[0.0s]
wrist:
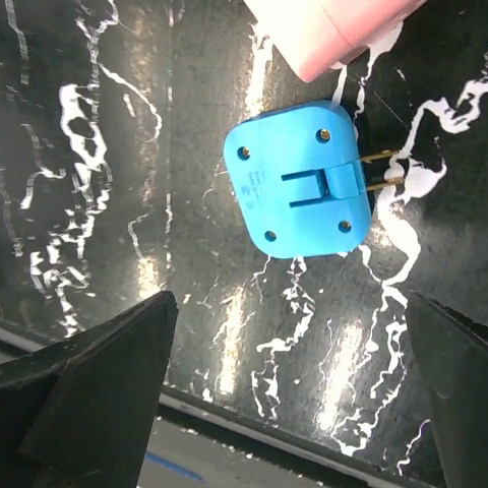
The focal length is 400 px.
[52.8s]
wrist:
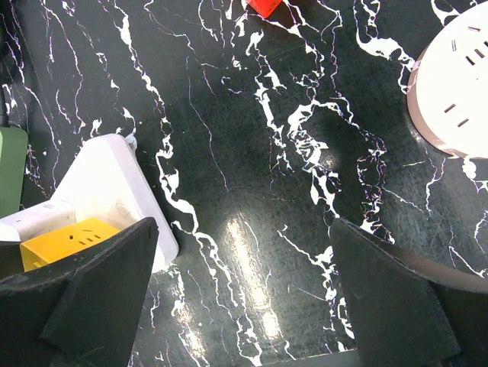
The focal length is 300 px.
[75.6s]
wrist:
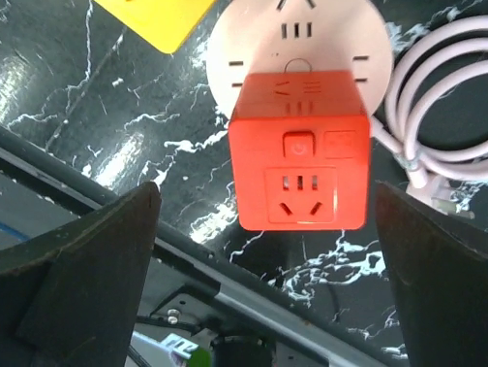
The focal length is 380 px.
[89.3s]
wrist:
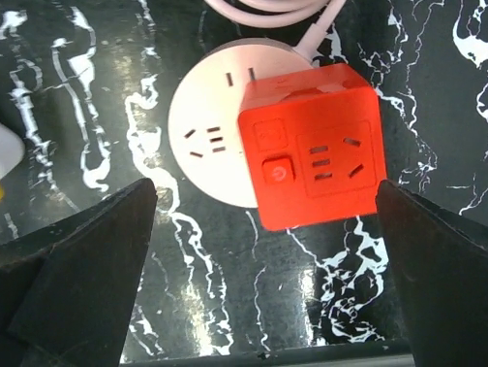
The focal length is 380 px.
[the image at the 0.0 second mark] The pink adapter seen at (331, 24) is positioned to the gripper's right.
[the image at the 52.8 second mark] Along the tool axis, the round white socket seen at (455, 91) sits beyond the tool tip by 9 centimetres.
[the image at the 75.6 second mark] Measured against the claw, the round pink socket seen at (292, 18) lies right.
